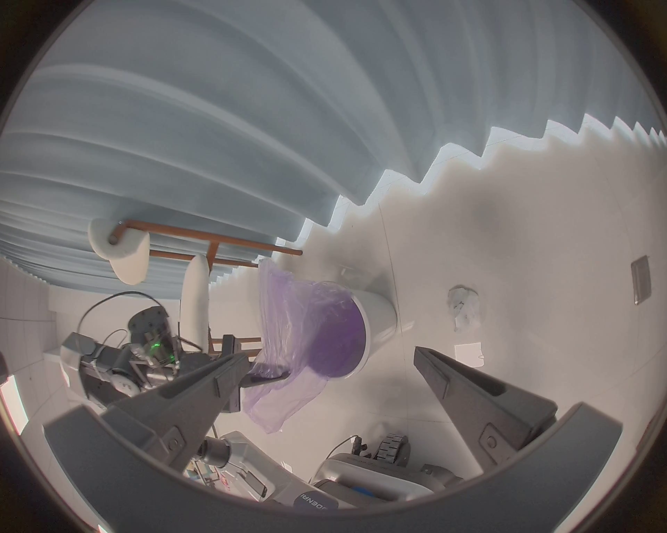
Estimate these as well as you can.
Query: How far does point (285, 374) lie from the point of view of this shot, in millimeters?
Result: 224 mm or so.
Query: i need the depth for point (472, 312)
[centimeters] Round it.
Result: The depth is 36 cm.
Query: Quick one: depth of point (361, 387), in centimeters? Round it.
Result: Its depth is about 55 cm.
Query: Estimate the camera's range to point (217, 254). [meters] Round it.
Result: Roughly 0.84 m.
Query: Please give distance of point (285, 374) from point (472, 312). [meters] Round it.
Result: Best guess: 0.43 m.
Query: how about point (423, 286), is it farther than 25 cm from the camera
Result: yes
